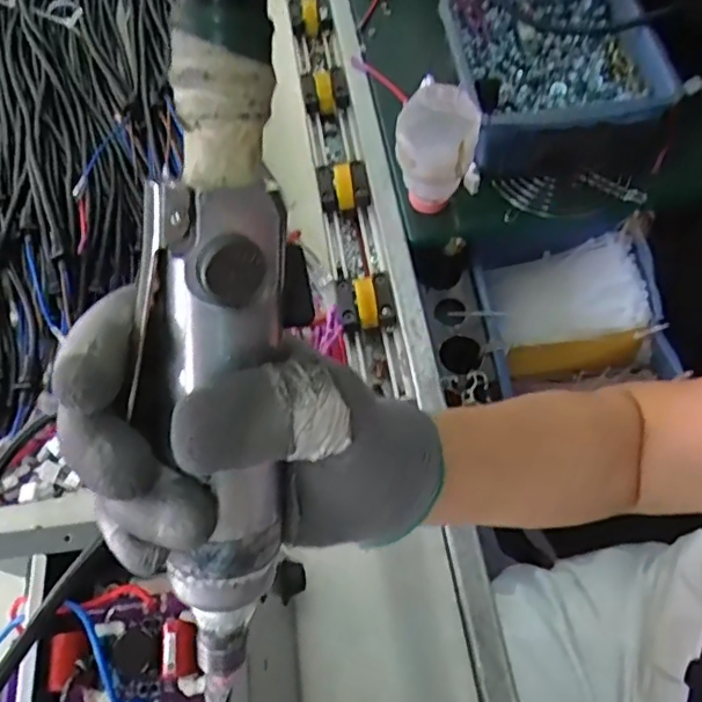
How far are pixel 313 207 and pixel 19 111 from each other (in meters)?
0.413

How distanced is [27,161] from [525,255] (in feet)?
1.873

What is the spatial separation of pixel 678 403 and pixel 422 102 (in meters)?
0.325

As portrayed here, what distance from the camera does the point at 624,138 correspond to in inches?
23.43

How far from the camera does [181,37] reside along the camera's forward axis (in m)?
0.169

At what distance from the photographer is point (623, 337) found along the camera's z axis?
597mm

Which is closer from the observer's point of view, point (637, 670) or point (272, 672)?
point (272, 672)

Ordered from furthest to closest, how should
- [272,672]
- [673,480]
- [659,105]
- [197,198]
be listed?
[659,105]
[272,672]
[673,480]
[197,198]

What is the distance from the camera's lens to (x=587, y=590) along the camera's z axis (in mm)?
556

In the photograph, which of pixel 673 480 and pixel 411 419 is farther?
pixel 673 480

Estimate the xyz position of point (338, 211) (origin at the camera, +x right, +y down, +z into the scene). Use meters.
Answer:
(-0.013, -0.147, 0.691)

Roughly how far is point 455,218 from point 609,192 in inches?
5.59

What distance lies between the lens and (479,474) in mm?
294

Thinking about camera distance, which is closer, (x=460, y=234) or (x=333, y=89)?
(x=460, y=234)

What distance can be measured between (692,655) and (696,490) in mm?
195

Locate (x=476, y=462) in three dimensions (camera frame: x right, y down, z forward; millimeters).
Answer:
(55, 49, 288)

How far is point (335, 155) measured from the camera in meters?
0.728

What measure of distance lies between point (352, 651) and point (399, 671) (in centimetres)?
3.4

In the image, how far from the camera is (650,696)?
0.478 m

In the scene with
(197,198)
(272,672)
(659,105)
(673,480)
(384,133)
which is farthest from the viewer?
(384,133)

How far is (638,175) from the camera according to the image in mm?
657

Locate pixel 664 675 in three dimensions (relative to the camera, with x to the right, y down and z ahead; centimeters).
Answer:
(22.6, 23.5, 47.5)

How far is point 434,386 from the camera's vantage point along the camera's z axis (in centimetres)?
54.5
